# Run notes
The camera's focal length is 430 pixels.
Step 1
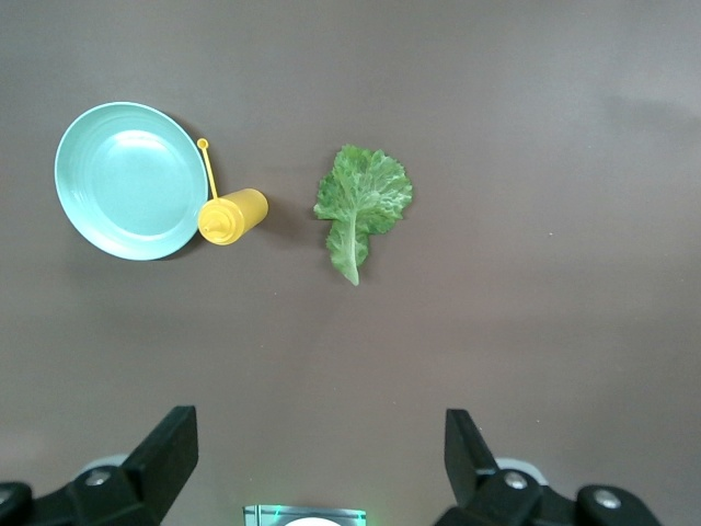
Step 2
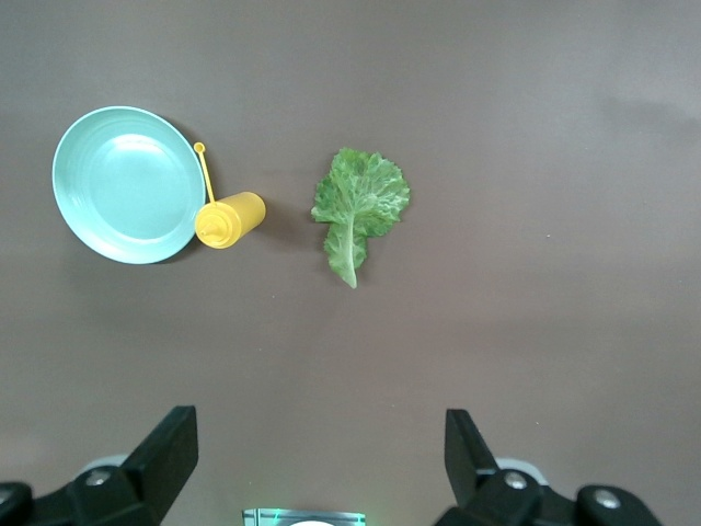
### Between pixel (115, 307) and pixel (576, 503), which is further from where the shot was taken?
pixel (115, 307)

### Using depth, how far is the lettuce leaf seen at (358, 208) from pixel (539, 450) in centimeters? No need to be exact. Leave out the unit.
46

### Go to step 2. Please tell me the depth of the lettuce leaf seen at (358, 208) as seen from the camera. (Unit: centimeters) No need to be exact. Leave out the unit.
54

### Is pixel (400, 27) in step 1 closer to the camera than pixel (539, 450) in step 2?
yes

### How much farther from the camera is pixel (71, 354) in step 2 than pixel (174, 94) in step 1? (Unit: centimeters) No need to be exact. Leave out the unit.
9

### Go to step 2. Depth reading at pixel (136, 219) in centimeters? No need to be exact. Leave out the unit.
57

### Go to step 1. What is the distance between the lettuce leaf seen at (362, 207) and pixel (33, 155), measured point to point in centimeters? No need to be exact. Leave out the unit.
44

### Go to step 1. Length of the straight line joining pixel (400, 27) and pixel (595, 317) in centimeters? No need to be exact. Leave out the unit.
46

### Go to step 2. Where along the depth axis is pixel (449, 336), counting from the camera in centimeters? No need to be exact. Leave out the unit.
60

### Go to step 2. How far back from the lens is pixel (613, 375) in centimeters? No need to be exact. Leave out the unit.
60

